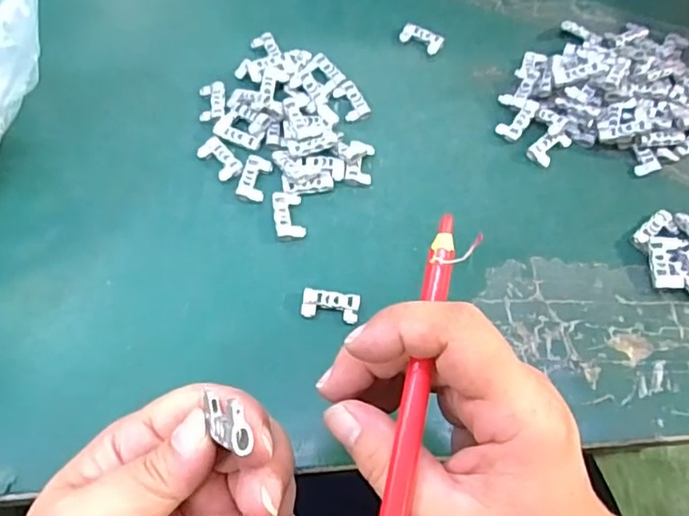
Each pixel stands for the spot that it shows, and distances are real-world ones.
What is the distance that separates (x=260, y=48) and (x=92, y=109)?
121 mm

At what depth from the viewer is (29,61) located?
31.3 cm

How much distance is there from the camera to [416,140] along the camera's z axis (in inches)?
14.67

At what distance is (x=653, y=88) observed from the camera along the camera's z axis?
377mm

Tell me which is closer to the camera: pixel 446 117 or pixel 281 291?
pixel 281 291

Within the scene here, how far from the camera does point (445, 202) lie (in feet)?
1.147

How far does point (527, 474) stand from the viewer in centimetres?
17.5

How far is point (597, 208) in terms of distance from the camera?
0.353 metres

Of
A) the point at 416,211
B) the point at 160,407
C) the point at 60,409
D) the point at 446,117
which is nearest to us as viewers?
the point at 160,407

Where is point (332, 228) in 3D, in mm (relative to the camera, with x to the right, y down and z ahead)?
(-7, -18, 340)

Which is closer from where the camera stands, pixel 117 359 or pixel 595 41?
pixel 117 359

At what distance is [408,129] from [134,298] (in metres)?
0.198

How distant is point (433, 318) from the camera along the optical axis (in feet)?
0.590

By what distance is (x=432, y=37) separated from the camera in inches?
16.22

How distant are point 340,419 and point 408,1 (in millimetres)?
348

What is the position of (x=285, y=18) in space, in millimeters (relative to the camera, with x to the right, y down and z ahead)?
(-43, -174, 423)

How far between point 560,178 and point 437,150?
0.078m

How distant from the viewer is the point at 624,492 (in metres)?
0.955

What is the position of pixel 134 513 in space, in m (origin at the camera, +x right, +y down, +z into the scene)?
(-0.068, 0.083, 0.188)

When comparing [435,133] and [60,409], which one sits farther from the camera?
[435,133]

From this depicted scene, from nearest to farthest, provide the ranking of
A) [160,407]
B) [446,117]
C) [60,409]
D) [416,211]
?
[160,407] < [60,409] < [416,211] < [446,117]

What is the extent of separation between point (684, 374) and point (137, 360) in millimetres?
285

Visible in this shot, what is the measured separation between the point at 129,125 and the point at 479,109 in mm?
228
